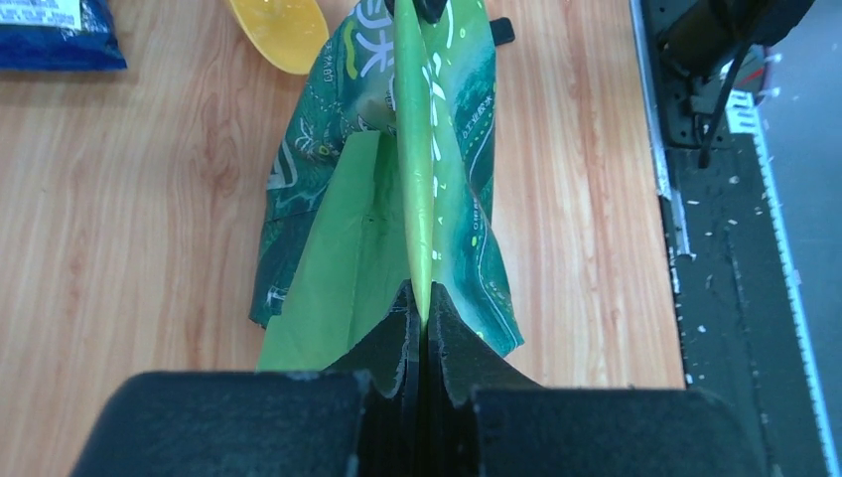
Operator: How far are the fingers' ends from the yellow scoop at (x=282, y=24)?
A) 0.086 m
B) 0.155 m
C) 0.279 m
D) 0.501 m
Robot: C
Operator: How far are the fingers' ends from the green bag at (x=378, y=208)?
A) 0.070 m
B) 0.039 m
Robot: B
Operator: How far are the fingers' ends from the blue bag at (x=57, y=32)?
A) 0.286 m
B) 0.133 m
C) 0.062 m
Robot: A
